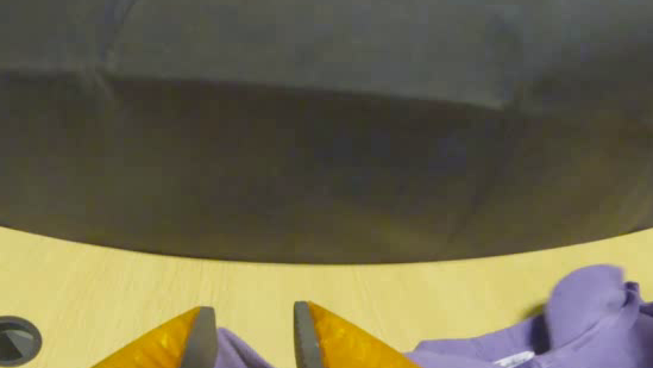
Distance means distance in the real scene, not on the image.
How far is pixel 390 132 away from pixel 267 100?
101 millimetres

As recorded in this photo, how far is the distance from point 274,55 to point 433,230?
0.781 feet

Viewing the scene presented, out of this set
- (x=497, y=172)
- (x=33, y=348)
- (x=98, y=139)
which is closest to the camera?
(x=33, y=348)

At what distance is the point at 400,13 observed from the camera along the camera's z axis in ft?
0.783

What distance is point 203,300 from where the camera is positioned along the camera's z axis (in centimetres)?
29.1

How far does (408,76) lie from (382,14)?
56 millimetres

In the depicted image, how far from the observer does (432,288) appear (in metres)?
0.358

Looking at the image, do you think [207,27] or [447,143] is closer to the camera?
[207,27]

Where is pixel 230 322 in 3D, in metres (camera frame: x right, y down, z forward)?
(-0.070, 0.126, 0.276)

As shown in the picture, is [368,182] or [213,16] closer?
[213,16]

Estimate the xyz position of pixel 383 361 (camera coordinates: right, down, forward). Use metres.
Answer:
(0.019, 0.060, 0.101)

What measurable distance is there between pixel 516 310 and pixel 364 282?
0.168m

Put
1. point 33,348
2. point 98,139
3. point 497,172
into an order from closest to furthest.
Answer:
point 33,348 < point 98,139 < point 497,172

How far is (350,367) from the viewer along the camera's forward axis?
99 mm

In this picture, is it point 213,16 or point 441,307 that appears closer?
point 213,16

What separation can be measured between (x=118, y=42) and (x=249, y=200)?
0.582 ft

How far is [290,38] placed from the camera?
0.237 metres

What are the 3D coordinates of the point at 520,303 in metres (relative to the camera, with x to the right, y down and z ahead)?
(0.210, 0.147, 0.350)

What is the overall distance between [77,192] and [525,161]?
1.365 feet

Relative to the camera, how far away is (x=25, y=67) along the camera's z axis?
0.209 meters

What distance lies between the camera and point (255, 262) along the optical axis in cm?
35.4

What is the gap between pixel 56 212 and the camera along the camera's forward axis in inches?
11.85

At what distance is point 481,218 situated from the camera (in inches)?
14.40
